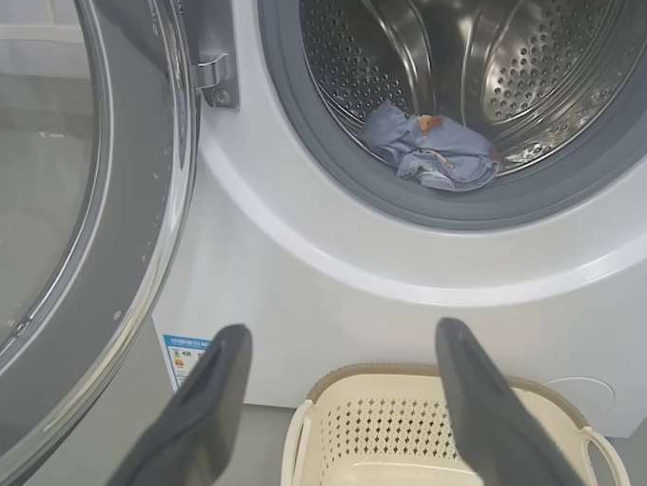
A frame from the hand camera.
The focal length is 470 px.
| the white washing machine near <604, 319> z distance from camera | 42.5 cm. |
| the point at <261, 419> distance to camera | 57.3 cm. |
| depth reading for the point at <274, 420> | 57.1 cm. |
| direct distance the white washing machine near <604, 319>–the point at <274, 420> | 38.9 cm. |
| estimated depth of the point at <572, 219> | 38.9 cm. |
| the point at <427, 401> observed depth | 48.9 cm. |
